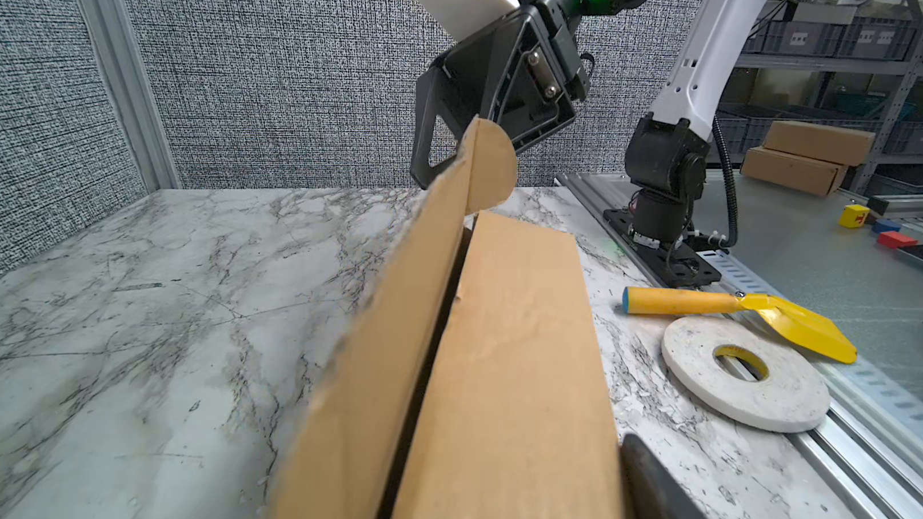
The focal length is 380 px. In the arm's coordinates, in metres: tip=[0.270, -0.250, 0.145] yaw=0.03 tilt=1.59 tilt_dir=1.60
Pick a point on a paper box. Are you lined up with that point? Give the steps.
Paper box: at (500, 443)
Where the gripper would land if it went straight down: (492, 459)
Gap right in the picture ≈ 0.002 m
Gap up in the picture ≈ -0.009 m (measured in the arm's xy plane; from this camera angle, the point appears above the landing spot)
Picture right, in the arm's axes = (cos(yaw), sin(yaw)) = (cos(0.03), sin(0.03)) = (1.000, 0.030)
Picture up, in the arm's axes = (-sin(yaw), cos(yaw)) = (-0.030, 1.000)
Move = gap right * picture right + gap up * picture up = 0.002 * (1.000, 0.030) + (-0.009) * (-0.030, 1.000) = (0.002, -0.009) m
New position = tip + move = (0.270, -0.250) + (0.002, -0.009) = (0.272, -0.259) m
Distance to move = sqrt(0.002^2 + (-0.009)^2) = 0.009 m
Lined up (within 0.02 m)? 0.009 < 0.02, so yes
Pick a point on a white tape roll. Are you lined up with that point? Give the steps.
White tape roll: at (783, 403)
Where the gripper would land if it went straight down: (492, 459)
Gap right in the picture ≈ 0.220 m
Gap up in the picture ≈ 0.141 m
Picture right, in the arm's axes = (cos(yaw), sin(yaw)) = (cos(0.03), sin(0.03)) = (1.000, 0.030)
Picture up, in the arm's axes = (-sin(yaw), cos(yaw)) = (-0.030, 1.000)
Move = gap right * picture right + gap up * picture up = 0.220 * (1.000, 0.030) + 0.141 * (-0.030, 1.000) = (0.216, 0.148) m
New position = tip + move = (0.270, -0.250) + (0.216, 0.148) = (0.486, -0.102) m
Distance to move = sqrt(0.216^2 + 0.148^2) = 0.262 m
Lined up (within 0.02 m)? 0.262 >= 0.02, so no
